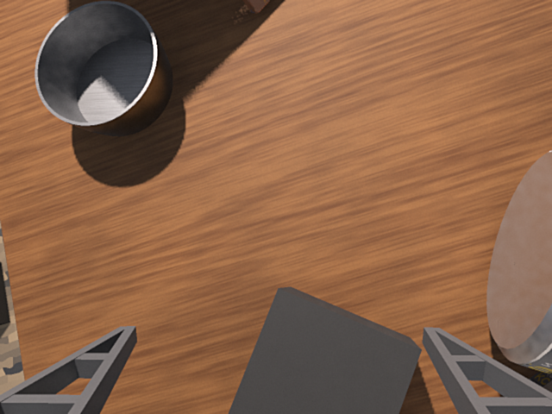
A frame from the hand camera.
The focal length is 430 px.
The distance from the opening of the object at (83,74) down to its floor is 0.03 m.
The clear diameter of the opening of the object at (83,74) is 0.07 m.
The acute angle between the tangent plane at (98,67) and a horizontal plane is 0 degrees.
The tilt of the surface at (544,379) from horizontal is 75 degrees.
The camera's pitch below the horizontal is 76 degrees.
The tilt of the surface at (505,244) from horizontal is 90 degrees.
